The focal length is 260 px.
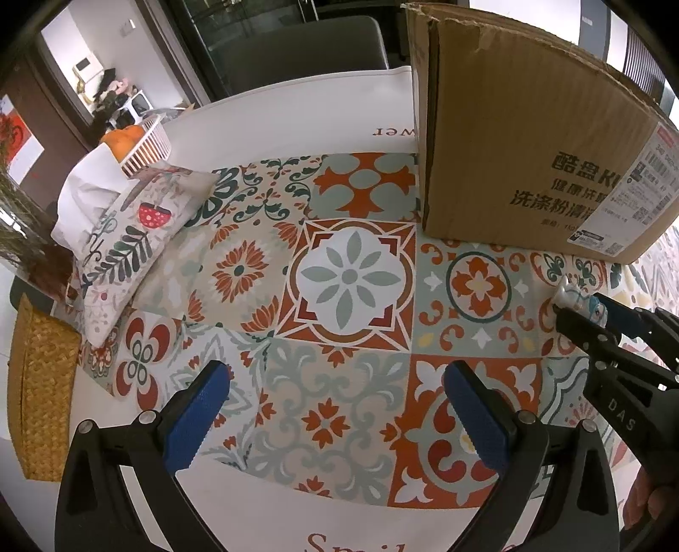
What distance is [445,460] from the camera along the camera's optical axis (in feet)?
0.395

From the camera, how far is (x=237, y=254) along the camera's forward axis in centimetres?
21.3

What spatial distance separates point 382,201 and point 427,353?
0.417ft

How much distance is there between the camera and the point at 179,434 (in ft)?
0.208

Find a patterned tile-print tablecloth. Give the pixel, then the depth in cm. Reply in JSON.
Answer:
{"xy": [352, 280], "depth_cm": 18.1}

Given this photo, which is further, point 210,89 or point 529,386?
point 210,89

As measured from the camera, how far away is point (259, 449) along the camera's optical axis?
14.3 cm

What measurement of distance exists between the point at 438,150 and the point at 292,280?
13.1 centimetres

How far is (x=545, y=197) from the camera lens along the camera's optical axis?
111 mm

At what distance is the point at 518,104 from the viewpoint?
0.228 ft

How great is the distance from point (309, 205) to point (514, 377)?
0.208 meters

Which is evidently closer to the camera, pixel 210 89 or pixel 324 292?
pixel 324 292

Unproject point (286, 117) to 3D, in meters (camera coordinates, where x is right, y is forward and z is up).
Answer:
(-0.072, 0.310, 0.245)

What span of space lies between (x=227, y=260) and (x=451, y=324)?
0.602 ft

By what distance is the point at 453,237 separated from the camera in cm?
17.4

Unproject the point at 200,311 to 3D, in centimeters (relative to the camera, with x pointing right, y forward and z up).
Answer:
(-11.4, 19.6, -1.9)

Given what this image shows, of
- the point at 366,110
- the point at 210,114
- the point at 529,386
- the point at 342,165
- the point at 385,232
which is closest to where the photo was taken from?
the point at 529,386

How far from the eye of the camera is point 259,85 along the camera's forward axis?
0.440 meters
